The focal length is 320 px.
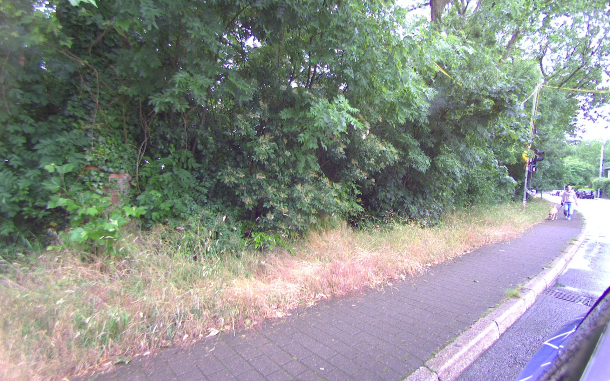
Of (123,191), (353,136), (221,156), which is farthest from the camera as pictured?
(353,136)

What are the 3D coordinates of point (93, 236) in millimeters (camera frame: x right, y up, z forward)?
(-2042, -467, 3112)

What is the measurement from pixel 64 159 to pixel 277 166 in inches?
109

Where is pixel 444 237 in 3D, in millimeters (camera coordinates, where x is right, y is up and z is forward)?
(3038, -1017, 6653)

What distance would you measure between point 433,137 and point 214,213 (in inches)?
225

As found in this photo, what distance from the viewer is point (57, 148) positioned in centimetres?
345

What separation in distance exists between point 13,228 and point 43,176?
64cm

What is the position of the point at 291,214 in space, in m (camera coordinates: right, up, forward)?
(-0.15, -0.42, 4.99)

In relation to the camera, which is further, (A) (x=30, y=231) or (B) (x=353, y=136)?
(B) (x=353, y=136)

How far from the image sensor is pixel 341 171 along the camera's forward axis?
626 centimetres

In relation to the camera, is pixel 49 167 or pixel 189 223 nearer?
pixel 49 167

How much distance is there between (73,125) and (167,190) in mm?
1301

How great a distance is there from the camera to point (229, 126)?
4583 mm

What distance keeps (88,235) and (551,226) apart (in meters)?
14.2

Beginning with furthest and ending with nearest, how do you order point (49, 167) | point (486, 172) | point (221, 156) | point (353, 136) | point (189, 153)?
1. point (486, 172)
2. point (353, 136)
3. point (189, 153)
4. point (221, 156)
5. point (49, 167)

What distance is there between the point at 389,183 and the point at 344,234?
1831 mm

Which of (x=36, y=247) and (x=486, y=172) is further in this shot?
(x=486, y=172)

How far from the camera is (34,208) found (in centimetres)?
350

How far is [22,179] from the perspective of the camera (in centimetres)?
324

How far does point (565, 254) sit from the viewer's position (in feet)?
22.0

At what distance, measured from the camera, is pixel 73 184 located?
3773 millimetres

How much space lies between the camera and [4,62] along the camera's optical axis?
2823 millimetres

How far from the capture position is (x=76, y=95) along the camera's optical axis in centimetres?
382
